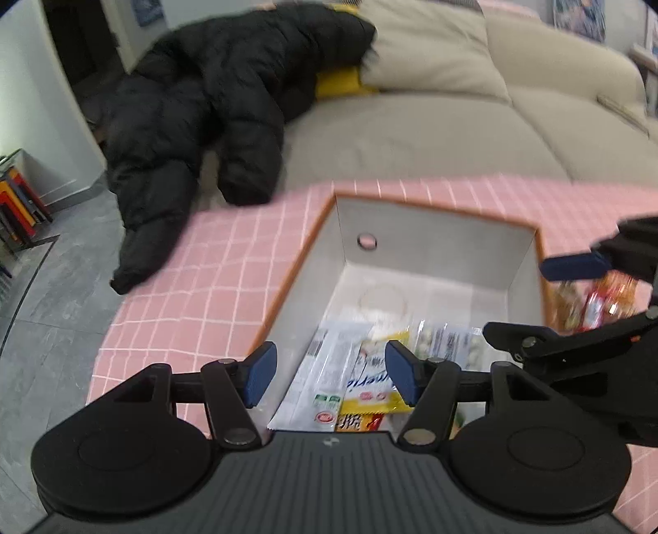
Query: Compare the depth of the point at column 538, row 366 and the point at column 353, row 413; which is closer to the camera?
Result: the point at column 538, row 366
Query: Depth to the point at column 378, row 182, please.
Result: approximately 47.5 cm
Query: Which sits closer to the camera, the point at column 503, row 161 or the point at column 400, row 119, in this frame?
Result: the point at column 503, row 161
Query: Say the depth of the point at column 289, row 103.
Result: approximately 60.9 cm
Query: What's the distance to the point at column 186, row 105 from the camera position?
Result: approximately 43.4 cm
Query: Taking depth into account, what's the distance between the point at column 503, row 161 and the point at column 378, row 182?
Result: approximately 25.4 cm
